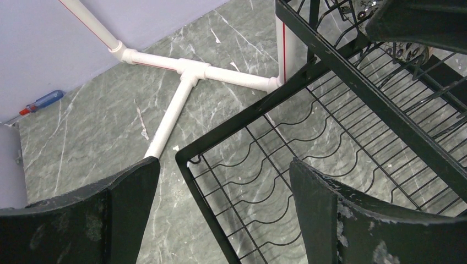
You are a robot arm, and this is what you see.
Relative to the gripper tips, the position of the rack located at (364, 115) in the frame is higher.
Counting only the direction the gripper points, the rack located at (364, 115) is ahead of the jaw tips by 19.8 cm.
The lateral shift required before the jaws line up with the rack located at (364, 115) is 22.7 cm to the right.
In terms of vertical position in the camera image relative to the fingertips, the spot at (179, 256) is further down.
